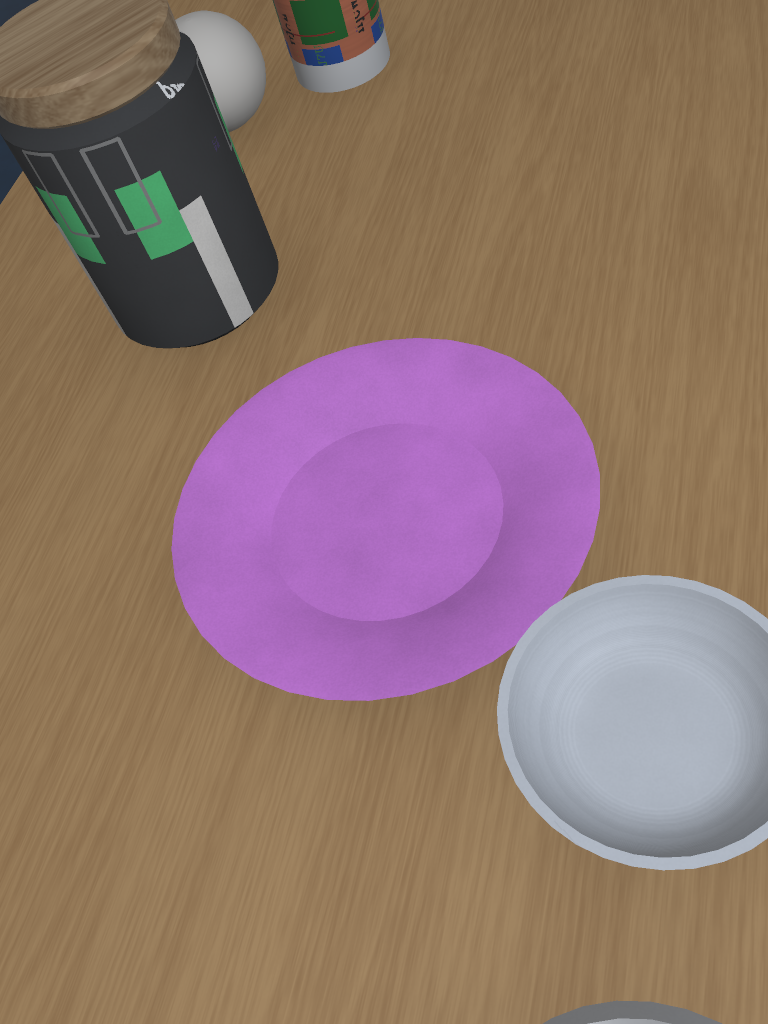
Q: Which has more distance from the camera: the bowl at column 643, row 721 or the plate at column 385, row 519?
A: plate
Q: distance camera the spot at column 283, row 240
Measure in inches. Digits only.
A: 17.4
Q: Compute the depth of the jar at column 135, row 166 in camera coordinates. Measure in inches. Digits only.
A: 13.3
Q: Estimate the distance between the camera and the spot at column 594, row 528. Measure in inches. Digits only.
A: 11.9
